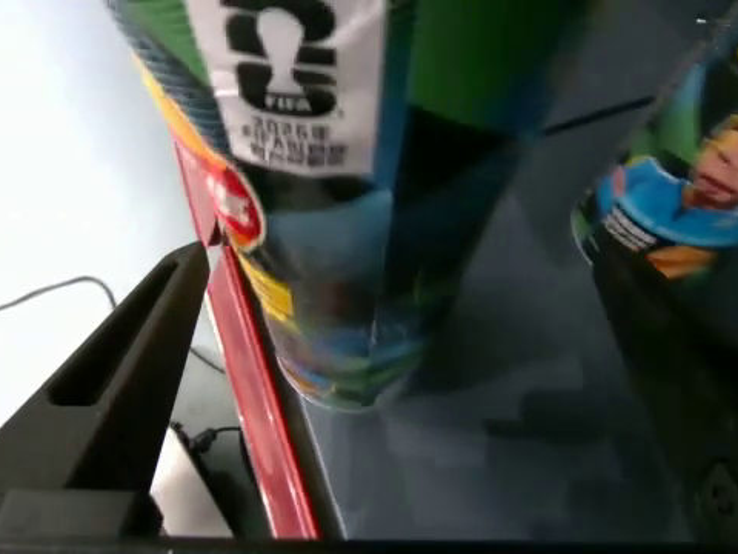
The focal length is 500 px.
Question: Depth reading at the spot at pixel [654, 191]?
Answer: That's 0.199 m.

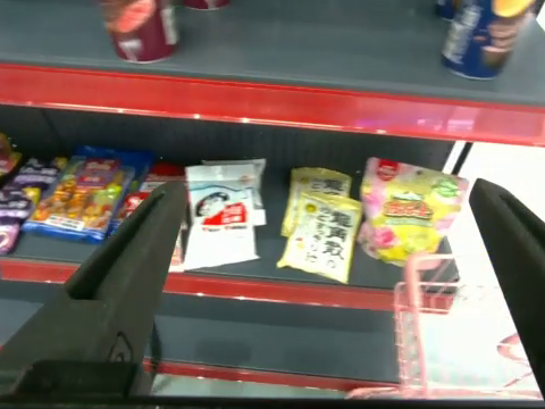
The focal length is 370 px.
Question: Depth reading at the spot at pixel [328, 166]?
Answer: That's 0.866 m.

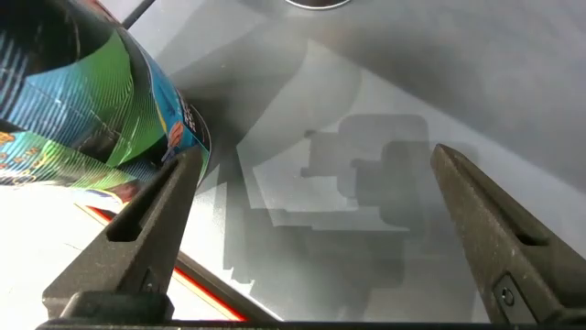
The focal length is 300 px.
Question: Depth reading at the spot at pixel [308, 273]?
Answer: That's 0.153 m.

